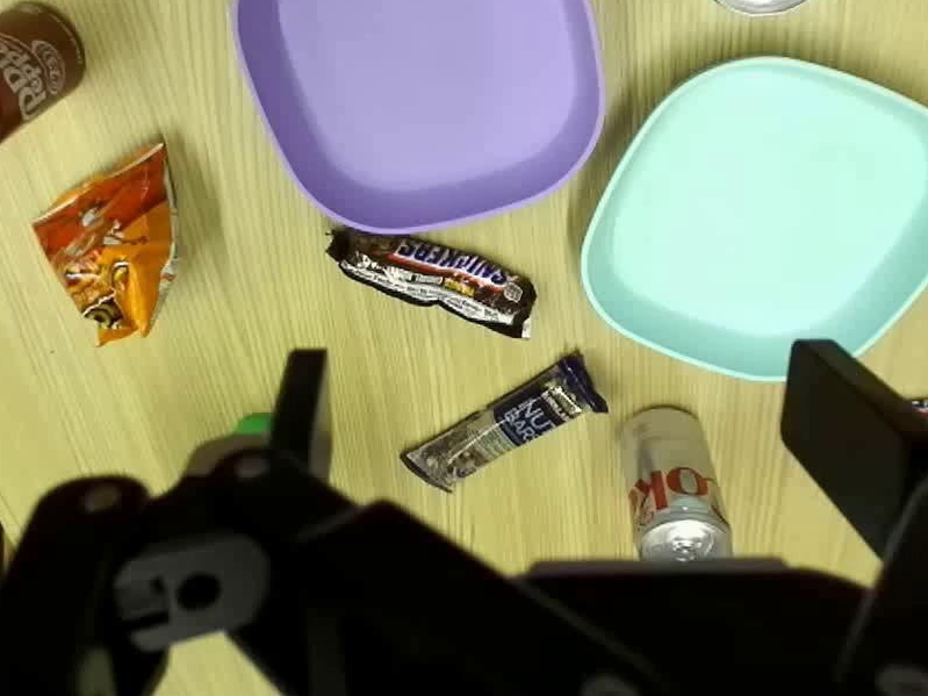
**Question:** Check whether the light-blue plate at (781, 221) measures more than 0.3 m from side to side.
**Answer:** nope

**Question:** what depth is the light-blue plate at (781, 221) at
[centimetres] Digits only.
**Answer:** 48.7

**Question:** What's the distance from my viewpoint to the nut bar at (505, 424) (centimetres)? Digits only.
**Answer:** 57.7

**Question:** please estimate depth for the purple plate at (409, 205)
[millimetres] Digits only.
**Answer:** 512

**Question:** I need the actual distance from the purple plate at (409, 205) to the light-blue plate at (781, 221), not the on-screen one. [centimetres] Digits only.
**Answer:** 21.4

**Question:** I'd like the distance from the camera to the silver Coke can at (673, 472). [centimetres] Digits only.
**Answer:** 51.5

